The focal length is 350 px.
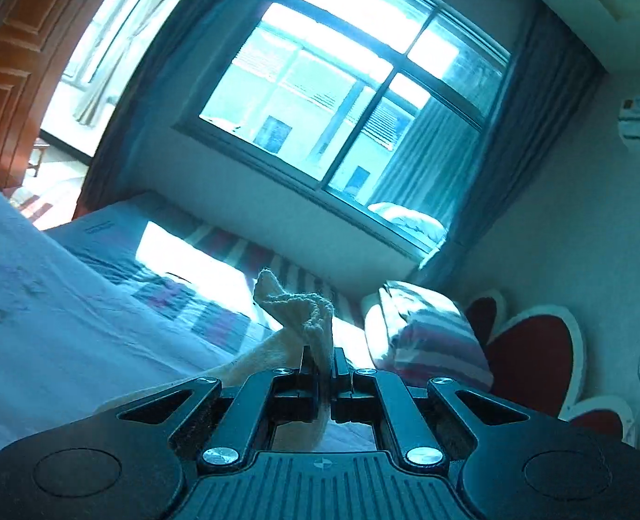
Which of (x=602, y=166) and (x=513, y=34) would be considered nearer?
(x=602, y=166)

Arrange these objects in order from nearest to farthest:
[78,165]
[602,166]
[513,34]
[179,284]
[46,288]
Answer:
[46,288]
[179,284]
[602,166]
[513,34]
[78,165]

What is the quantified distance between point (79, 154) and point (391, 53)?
107.60 inches

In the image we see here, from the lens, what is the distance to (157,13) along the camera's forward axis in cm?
253.9

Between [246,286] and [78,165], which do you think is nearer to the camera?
[246,286]

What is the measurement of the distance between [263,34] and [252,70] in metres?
0.226

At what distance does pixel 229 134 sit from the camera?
66.65 inches

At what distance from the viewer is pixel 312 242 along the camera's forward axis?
1.823 meters

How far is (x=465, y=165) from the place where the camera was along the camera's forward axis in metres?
1.866

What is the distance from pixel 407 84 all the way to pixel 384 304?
1.243m

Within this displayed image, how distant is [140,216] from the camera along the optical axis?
1403mm

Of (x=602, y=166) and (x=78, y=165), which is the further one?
(x=78, y=165)

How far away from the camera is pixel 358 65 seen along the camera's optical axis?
68.00 inches

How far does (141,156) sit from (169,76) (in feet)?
1.459

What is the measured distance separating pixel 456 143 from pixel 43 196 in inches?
105.27

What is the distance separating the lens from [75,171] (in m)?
2.395

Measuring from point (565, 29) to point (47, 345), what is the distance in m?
2.779

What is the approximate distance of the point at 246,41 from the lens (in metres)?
1.616

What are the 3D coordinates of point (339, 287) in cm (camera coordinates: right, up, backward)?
(10.3, -14.7, -189.1)

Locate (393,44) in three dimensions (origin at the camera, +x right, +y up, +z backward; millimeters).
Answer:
(402, 1213, -1655)

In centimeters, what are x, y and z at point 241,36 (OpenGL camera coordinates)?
(-43.2, 122.6, -159.4)

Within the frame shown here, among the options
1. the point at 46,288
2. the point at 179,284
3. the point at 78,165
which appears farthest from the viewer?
the point at 78,165

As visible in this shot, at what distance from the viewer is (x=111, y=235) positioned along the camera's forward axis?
1084 millimetres
